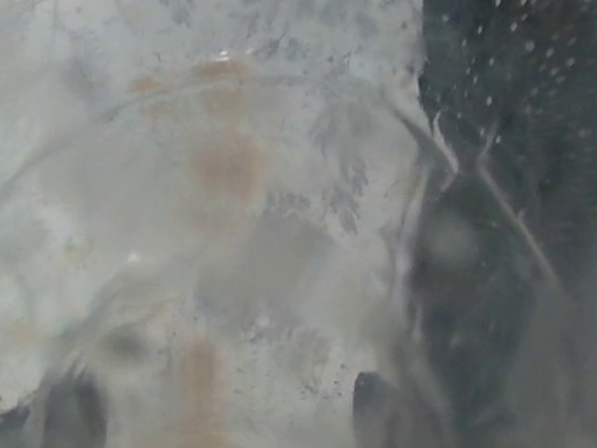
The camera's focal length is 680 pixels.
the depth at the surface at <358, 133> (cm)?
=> 36.1 cm.
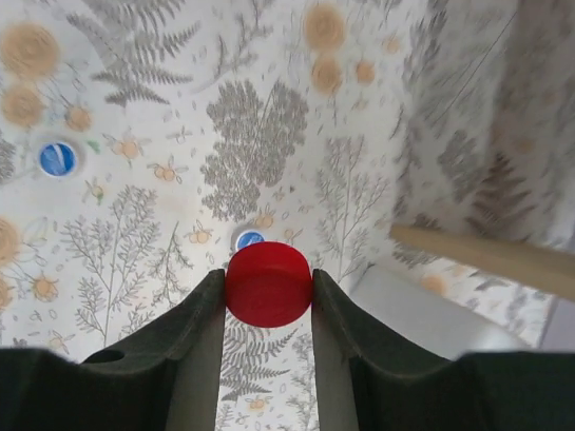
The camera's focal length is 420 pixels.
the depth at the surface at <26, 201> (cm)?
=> 31.4 cm.
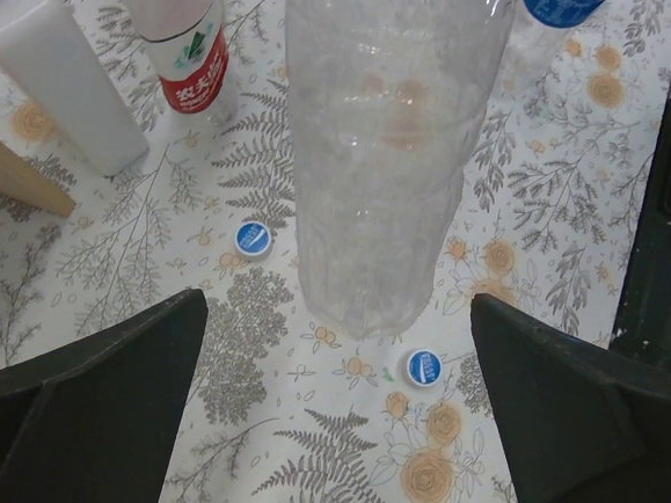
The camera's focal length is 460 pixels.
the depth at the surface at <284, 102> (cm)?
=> 40.9 cm.
